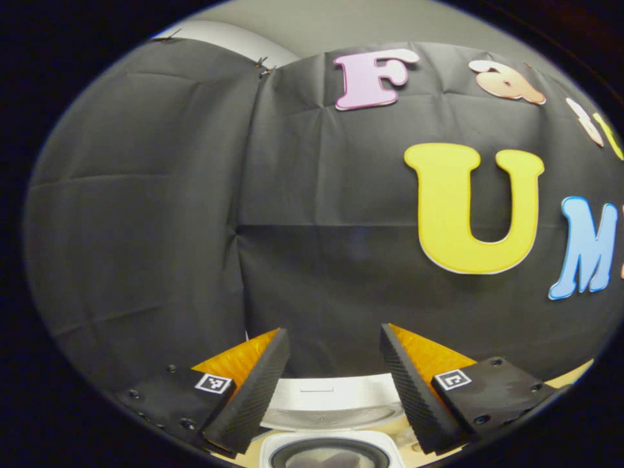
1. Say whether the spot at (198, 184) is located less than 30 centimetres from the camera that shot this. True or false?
False
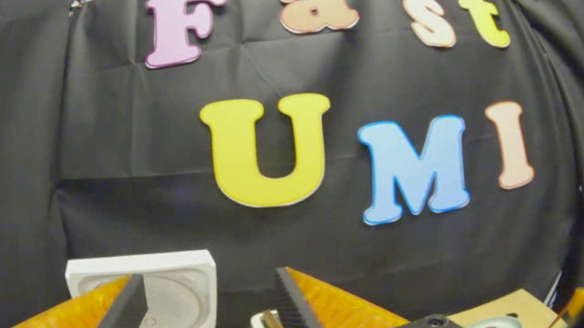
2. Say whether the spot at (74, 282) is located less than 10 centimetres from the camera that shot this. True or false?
False
